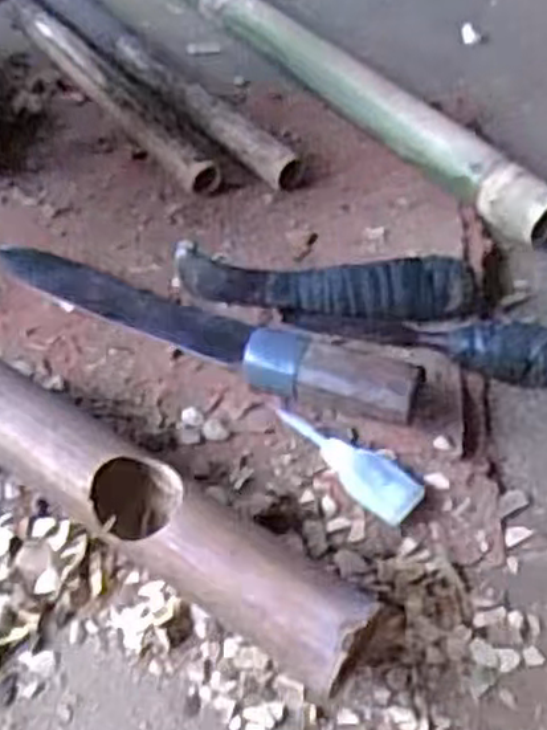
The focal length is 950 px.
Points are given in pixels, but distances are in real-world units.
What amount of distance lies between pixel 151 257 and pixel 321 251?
4.86 inches

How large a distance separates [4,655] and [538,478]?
33.3 cm

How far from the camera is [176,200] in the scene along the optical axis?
72.4 centimetres

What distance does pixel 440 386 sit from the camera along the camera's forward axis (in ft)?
2.078

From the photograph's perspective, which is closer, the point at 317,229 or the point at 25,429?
the point at 25,429

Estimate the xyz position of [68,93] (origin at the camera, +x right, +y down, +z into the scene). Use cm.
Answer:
(-17.7, -23.3, 80.8)

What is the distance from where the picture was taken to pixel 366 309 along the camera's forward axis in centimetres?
64.4

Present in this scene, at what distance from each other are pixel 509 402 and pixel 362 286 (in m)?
0.121

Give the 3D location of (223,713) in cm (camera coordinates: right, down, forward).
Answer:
(-2.6, 17.9, 47.7)

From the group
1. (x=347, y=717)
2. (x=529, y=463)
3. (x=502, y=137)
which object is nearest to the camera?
(x=347, y=717)

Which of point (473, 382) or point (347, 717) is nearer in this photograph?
point (347, 717)

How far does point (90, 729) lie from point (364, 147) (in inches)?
20.33

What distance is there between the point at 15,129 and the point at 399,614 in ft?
1.603

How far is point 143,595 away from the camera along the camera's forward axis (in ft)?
1.669

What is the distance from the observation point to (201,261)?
2.242 ft

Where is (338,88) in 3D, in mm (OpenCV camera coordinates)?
(53, -235, 832)

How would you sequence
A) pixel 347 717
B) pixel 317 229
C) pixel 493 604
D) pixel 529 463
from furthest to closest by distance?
1. pixel 317 229
2. pixel 529 463
3. pixel 493 604
4. pixel 347 717

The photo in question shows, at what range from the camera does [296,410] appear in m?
0.595

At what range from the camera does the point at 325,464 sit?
1.880 feet

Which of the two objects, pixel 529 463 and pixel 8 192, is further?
pixel 8 192

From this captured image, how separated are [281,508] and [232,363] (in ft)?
0.357

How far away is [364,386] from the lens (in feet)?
1.858

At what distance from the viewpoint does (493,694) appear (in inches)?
19.79
